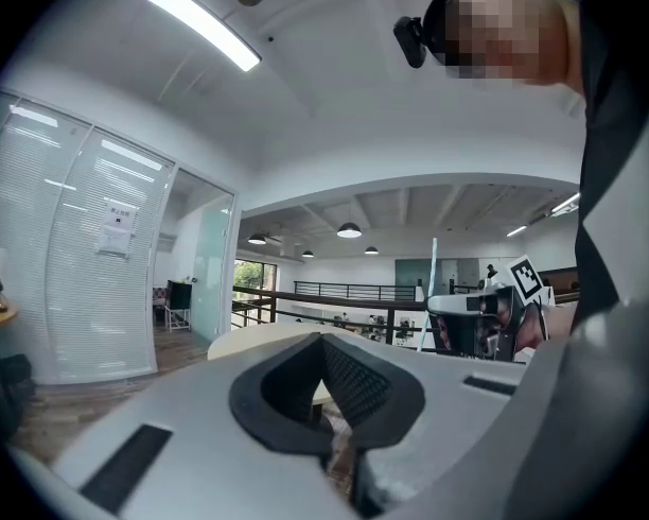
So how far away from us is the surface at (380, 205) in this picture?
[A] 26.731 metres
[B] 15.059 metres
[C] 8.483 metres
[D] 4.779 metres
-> D
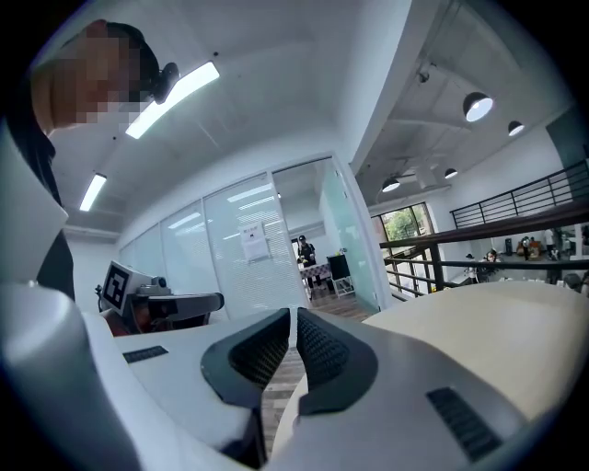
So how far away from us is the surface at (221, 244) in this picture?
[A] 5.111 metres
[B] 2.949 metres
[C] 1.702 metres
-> C
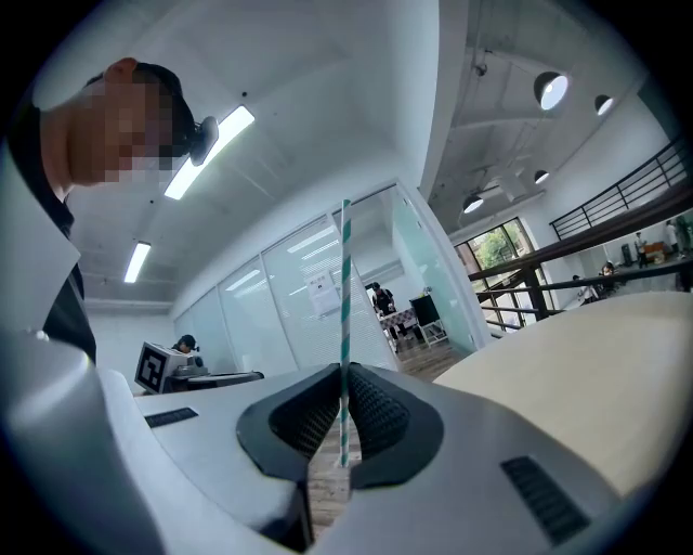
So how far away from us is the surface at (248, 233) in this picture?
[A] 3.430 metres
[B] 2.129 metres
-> B
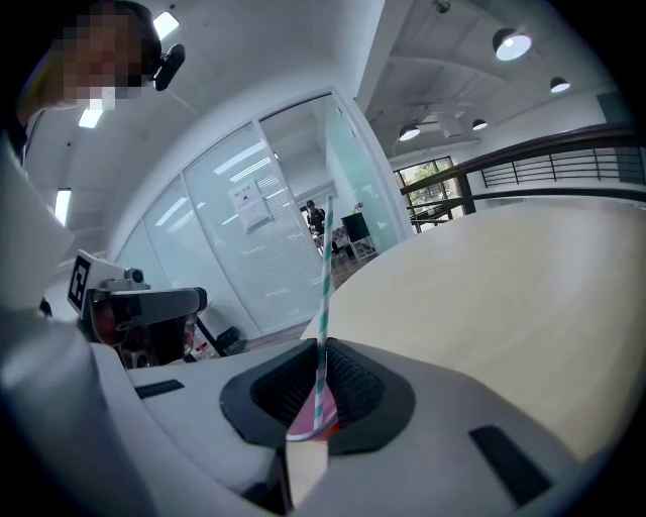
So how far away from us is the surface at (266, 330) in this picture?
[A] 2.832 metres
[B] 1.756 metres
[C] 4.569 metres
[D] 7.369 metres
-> B
